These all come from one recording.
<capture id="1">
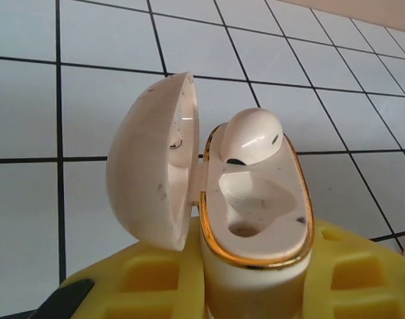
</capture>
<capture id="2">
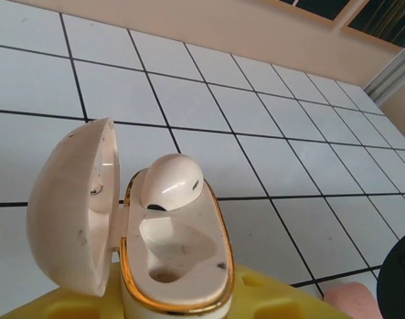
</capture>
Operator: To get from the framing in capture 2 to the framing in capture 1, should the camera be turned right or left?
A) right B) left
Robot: B) left
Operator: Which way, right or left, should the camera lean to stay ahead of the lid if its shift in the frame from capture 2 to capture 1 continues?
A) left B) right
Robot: B) right
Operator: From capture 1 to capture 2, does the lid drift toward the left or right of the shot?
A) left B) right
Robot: A) left
